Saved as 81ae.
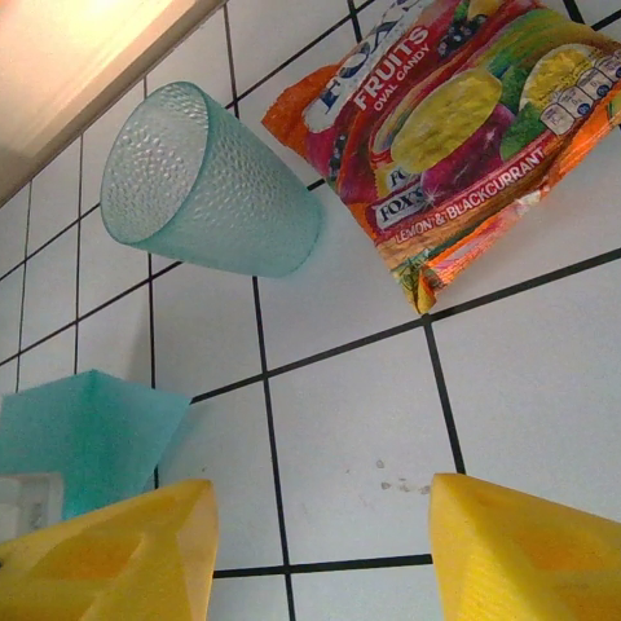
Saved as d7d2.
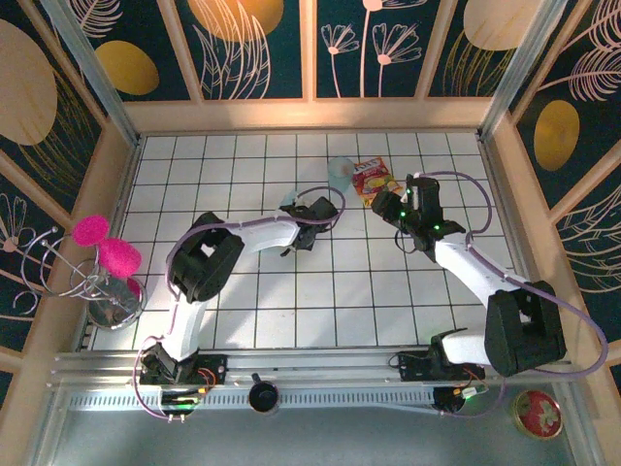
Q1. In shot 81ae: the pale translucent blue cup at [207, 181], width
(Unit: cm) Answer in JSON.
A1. {"result_cm": 6.8}

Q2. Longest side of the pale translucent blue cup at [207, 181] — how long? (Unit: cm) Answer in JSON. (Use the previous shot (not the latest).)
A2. {"result_cm": 11.1}

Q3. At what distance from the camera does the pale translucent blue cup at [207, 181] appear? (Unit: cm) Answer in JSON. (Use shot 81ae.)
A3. {"result_cm": 20.4}

